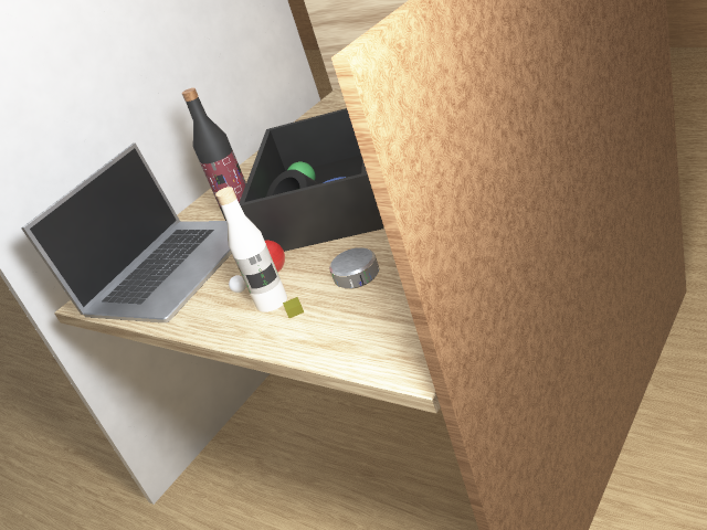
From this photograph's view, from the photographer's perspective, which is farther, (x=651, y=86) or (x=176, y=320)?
(x=651, y=86)

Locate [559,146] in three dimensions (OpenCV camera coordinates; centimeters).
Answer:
(33.3, -19.2, 120.7)

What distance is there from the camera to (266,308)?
1324 mm

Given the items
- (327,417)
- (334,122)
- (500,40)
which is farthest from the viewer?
(327,417)

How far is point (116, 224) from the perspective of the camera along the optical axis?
5.190 ft

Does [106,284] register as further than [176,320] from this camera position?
Yes

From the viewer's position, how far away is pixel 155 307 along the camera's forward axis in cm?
143.3

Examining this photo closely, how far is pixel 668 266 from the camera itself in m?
1.848

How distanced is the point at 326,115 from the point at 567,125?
65.6 centimetres

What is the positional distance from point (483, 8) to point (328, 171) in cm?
82.7

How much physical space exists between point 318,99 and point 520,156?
52.26 inches

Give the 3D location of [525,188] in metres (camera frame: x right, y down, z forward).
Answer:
(0.256, -0.115, 1.115)

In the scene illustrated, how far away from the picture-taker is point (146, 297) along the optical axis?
1474 millimetres

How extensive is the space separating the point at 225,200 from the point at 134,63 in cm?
72.6

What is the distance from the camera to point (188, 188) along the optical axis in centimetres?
193.5

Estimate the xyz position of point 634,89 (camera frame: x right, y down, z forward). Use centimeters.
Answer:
(56.3, -35.1, 149.6)

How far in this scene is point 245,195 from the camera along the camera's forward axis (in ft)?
4.836

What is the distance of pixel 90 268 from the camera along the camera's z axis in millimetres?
1519

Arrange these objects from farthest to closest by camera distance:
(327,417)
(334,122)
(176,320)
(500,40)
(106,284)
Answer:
1. (327,417)
2. (334,122)
3. (106,284)
4. (176,320)
5. (500,40)

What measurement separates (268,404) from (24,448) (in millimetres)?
804

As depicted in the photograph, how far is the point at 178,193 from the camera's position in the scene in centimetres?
191.1

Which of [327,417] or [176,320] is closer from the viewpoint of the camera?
[176,320]

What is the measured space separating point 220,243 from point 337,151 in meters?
0.382
